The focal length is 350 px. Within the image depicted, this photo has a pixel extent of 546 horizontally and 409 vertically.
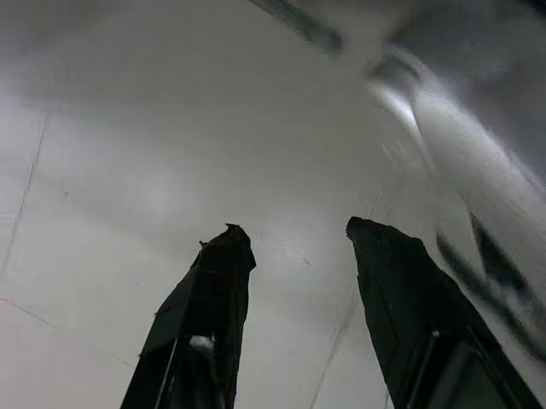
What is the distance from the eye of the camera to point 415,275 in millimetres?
68

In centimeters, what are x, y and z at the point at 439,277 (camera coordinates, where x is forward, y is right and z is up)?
(6.9, 3.3, -1.5)

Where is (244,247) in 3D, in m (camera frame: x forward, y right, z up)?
(0.094, -0.008, -0.012)

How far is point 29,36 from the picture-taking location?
30.98 inches

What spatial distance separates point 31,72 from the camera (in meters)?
0.763

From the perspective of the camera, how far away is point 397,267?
0.234ft

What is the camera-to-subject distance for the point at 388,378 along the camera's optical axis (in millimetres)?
73

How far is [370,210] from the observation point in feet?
1.421

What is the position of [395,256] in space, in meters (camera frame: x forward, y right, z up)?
(0.074, 0.026, -0.011)

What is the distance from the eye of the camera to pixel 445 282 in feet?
0.222

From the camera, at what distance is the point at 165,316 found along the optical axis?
0.228ft

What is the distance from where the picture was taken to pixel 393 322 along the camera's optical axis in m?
0.071

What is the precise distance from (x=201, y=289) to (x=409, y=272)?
0.139ft
